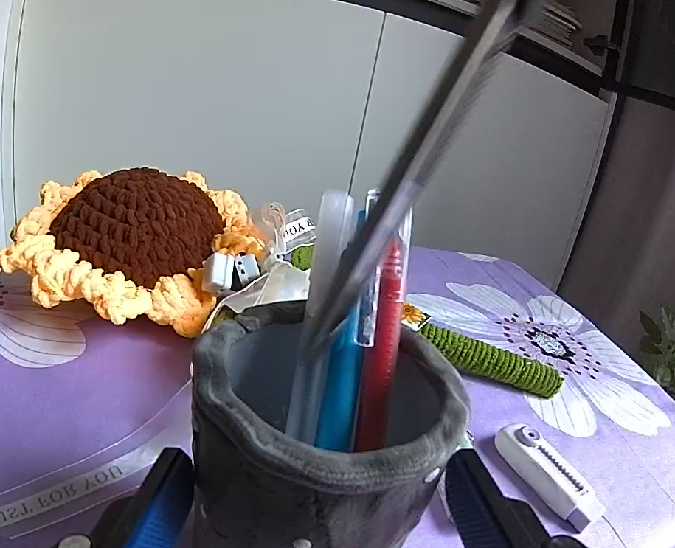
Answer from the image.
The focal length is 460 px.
Need the closer of the purple flowered tablecloth at x=26, y=418 and the crocheted sunflower at x=133, y=243 to the camera.
The purple flowered tablecloth
Is the red pen at x=385, y=344 nearer the camera than the white correction tape at x=547, y=478 is?
Yep
What is the depth value of the blue pen at x=339, y=390?
About 12.3 cm
Distance of pixel x=671, y=531 from the lens?
About 18.2 cm
